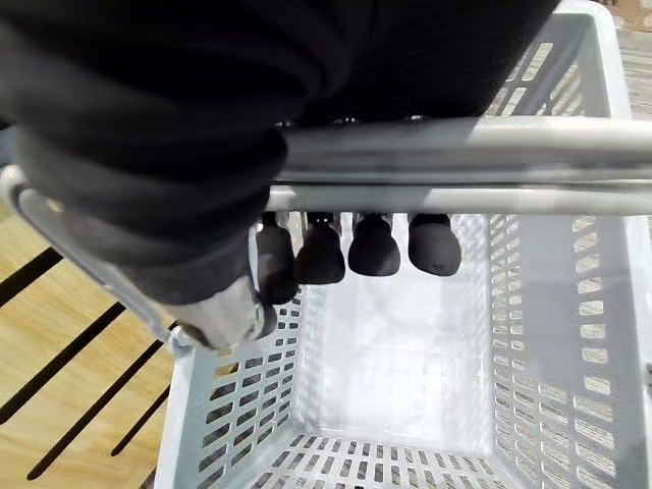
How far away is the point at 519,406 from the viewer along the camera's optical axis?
271 mm

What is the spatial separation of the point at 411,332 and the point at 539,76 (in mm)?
256

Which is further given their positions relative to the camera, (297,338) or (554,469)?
(297,338)

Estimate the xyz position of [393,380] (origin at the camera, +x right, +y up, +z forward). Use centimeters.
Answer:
(8.4, -13.8, 34.1)

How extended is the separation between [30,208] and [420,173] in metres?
0.103

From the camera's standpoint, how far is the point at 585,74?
0.190 m

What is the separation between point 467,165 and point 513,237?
261mm

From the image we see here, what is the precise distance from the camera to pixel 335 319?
1.177 feet

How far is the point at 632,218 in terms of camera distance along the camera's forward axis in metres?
0.166

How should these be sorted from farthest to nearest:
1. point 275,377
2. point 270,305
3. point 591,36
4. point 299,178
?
1. point 275,377
2. point 591,36
3. point 270,305
4. point 299,178

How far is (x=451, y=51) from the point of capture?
5.6 centimetres

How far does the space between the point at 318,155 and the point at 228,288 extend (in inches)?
1.58

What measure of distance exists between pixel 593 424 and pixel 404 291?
192 mm

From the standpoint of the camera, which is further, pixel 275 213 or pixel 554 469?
pixel 554 469

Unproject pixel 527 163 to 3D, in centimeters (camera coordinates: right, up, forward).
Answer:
(4.8, 2.1, 7.1)

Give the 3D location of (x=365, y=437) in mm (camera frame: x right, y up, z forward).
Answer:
(50, -194, 330)

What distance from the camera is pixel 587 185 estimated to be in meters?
0.074

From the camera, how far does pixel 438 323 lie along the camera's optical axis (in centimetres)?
34.4

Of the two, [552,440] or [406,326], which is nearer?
[552,440]

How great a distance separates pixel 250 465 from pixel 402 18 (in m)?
0.307

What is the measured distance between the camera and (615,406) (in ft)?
0.558

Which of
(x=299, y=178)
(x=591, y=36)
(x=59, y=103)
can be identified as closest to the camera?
(x=59, y=103)

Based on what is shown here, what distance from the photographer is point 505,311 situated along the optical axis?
30.3 centimetres
